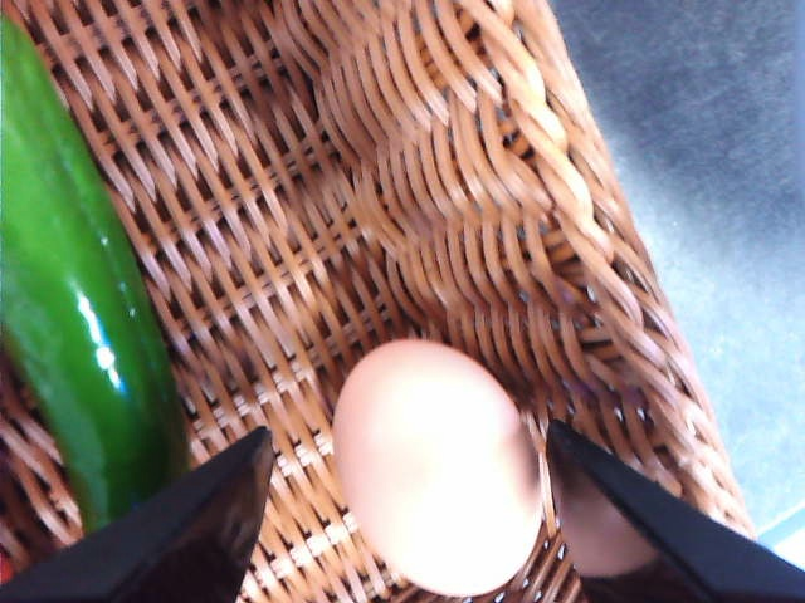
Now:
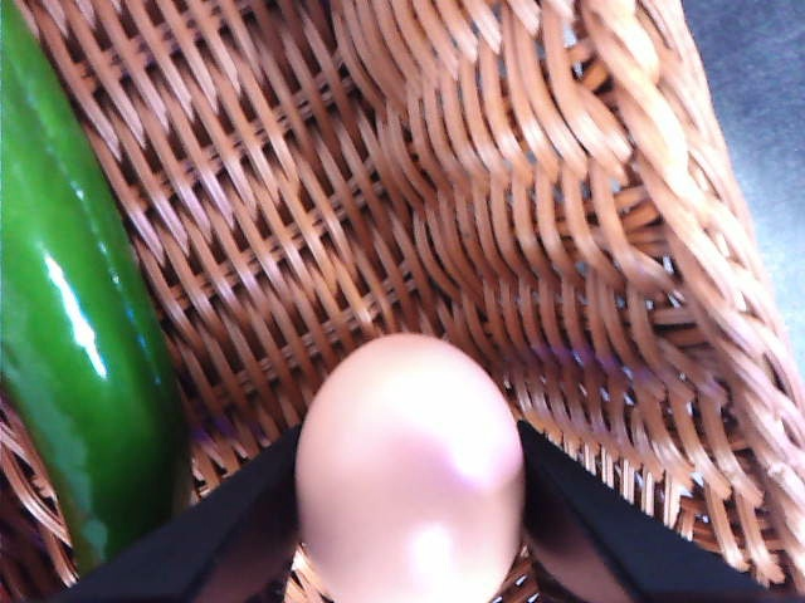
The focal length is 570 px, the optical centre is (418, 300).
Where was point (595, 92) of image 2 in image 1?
[521, 157]
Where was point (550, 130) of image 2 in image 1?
[489, 185]
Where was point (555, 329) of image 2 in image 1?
[505, 350]
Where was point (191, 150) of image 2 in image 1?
[196, 202]
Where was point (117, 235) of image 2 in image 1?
[133, 275]
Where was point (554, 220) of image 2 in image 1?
[497, 257]
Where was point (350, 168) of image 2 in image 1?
[331, 217]
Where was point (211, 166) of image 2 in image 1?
[213, 216]
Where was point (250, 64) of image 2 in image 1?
[246, 132]
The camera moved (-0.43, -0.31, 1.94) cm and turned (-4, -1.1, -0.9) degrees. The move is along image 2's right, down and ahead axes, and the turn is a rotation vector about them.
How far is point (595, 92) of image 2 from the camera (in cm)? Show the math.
Match in image 1: (521, 157)
Lens distortion: small
Corrected for the turn = (521, 157) rotated by (4, 1.1, 0.9) degrees = (537, 115)
Shift in x = 537 - 595 = -58 px
Pixels from centre = 537 - 418 = 119 px
Depth = (focal length * move right - pixels from centre * move ahead) / shift = (570 * (-0.43) - 119 * 1.94) / (-58) = (-245.1 - 230.86) / (-58) = -475.96 / (-58) = 8.2 cm
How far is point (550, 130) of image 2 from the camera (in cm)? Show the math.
Match in image 1: (489, 185)
Lens distortion: small
Corrected for the turn = (489, 185) rotated by (4, 1.1, 0.9) degrees = (504, 144)
Shift in x = 504 - 550 = -46 px
Pixels from centre = 504 - 418 = 86 px
Depth = (focal length * move right - pixels from centre * move ahead) / shift = (570 * (-0.43) - 86 * 1.94) / (-46) = (-245.1 - 166.84) / (-46) = -411.94 / (-46) = 9.0 cm
